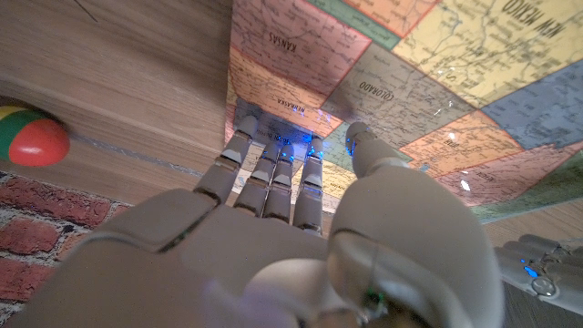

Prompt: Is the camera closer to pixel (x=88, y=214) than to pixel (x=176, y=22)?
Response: no

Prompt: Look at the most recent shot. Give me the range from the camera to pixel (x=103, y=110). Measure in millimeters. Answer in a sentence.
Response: Seen from the camera, pixel (x=103, y=110) lies at a depth of 221 millimetres.

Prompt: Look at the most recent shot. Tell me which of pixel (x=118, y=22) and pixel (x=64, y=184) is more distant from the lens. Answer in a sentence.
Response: Measured from the camera, the farther of pixel (x=118, y=22) and pixel (x=64, y=184) is pixel (x=64, y=184).

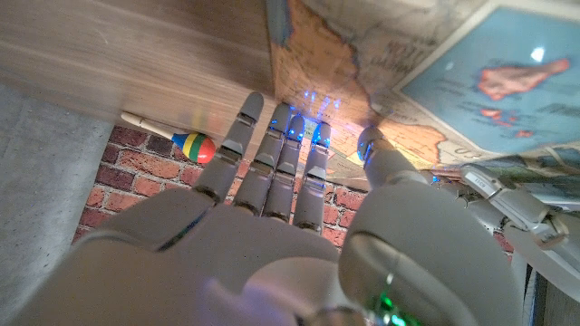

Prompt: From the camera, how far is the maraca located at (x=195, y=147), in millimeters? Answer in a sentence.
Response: In camera coordinates, the maraca located at (x=195, y=147) has a depth of 417 millimetres.

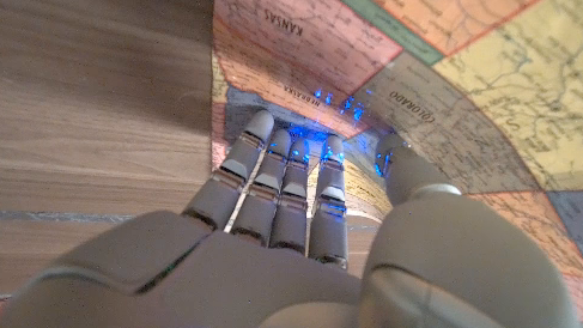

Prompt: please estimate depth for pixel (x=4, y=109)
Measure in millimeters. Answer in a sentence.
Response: In this image, the depth of pixel (x=4, y=109) is roughly 147 millimetres.

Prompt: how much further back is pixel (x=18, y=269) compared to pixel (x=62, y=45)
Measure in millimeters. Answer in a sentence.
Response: The difference in camera distance, pixel (x=18, y=269) minus pixel (x=62, y=45), is 159 millimetres.

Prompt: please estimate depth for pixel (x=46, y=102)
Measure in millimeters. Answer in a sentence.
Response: In camera coordinates, pixel (x=46, y=102) has a depth of 146 millimetres.

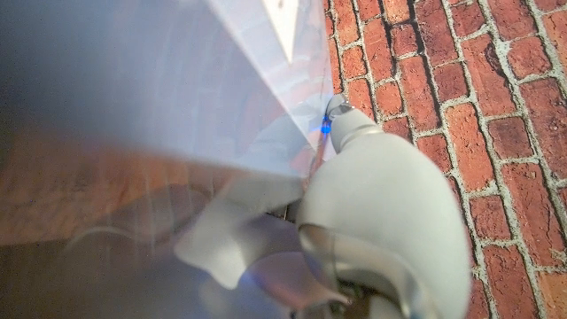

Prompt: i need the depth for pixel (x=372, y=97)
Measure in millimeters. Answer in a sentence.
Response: Pixel (x=372, y=97) appears at a camera distance of 543 millimetres.

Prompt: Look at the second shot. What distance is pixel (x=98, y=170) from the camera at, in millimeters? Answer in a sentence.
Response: The camera sees pixel (x=98, y=170) at a depth of 690 millimetres.

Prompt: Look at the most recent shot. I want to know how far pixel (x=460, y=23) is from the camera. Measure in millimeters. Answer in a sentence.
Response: Pixel (x=460, y=23) appears at a camera distance of 486 millimetres.

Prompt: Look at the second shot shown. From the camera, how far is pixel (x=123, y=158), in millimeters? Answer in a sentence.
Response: By my estimate, pixel (x=123, y=158) is 700 millimetres from the camera.

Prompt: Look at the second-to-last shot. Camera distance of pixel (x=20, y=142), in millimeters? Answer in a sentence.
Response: The estimated depth of pixel (x=20, y=142) from the camera is 163 millimetres.

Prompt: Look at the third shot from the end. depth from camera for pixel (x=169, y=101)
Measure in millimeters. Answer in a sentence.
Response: Pixel (x=169, y=101) has a depth from the camera of 265 millimetres.

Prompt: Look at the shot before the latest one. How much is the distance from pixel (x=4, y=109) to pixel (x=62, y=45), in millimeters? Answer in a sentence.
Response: The Euclidean distance from pixel (x=4, y=109) to pixel (x=62, y=45) measures 55 millimetres.

